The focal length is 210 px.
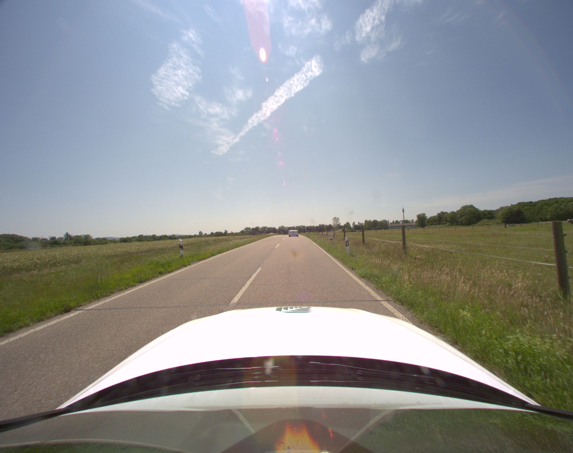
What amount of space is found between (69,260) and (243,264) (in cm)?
1021

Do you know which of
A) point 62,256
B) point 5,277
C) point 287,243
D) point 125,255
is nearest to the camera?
point 5,277

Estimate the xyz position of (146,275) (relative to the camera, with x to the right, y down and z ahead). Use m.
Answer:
(-4.54, 1.56, 6.76)

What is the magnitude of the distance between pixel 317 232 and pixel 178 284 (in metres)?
31.3

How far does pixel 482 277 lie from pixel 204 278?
7.22 metres

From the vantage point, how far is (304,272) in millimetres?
6873

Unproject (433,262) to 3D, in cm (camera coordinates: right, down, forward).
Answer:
(444, 114, 667)

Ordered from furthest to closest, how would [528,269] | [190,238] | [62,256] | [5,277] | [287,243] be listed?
[190,238]
[287,243]
[62,256]
[5,277]
[528,269]

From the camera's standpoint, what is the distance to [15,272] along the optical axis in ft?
29.1

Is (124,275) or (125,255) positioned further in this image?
(125,255)

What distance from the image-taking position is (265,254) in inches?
459

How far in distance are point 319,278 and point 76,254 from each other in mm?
13854

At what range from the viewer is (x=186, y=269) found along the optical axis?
824 centimetres

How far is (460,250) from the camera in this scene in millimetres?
9221

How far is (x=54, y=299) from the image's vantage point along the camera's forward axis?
4.50 meters

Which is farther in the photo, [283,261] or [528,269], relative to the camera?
[283,261]

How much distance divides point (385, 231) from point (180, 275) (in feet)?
119

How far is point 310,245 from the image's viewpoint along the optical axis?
16.9 metres

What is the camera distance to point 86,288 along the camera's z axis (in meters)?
5.35

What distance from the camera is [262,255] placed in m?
11.3

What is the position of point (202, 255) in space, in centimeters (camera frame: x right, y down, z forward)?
(-448, 154, 1091)

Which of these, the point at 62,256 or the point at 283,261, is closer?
the point at 283,261

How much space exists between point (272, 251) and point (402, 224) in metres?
7.39
